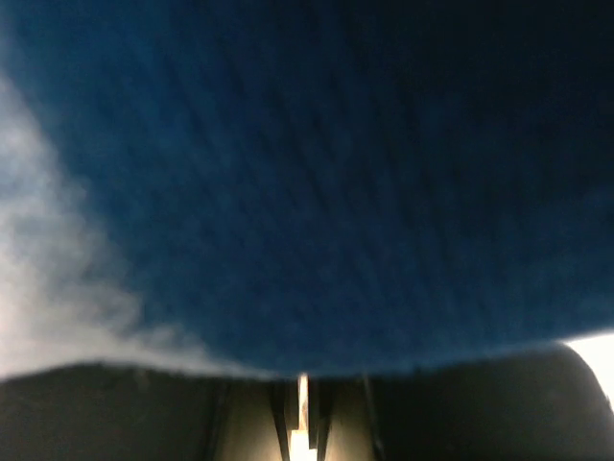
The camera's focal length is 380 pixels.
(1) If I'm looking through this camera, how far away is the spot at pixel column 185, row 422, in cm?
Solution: 2.8
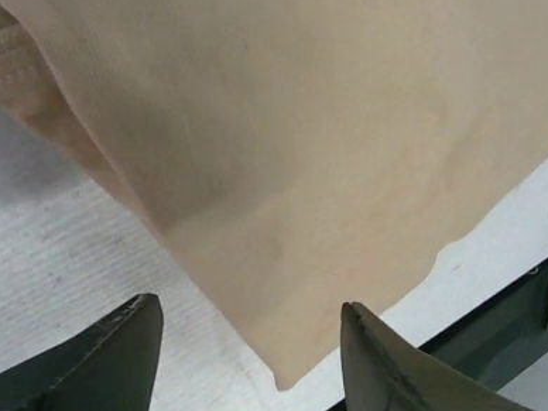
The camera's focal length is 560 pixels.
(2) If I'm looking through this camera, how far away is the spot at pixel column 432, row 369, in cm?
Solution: 9.3
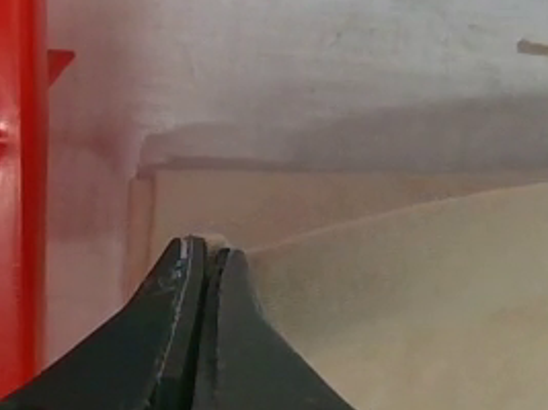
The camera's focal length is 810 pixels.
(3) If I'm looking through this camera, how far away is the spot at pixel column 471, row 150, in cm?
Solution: 22.1
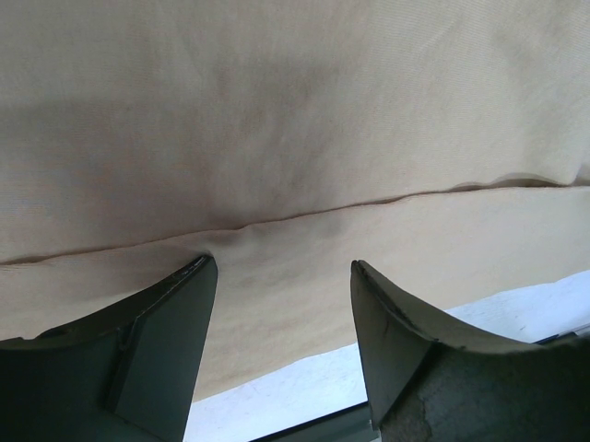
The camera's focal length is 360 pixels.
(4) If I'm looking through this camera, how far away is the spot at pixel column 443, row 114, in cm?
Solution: 14.7
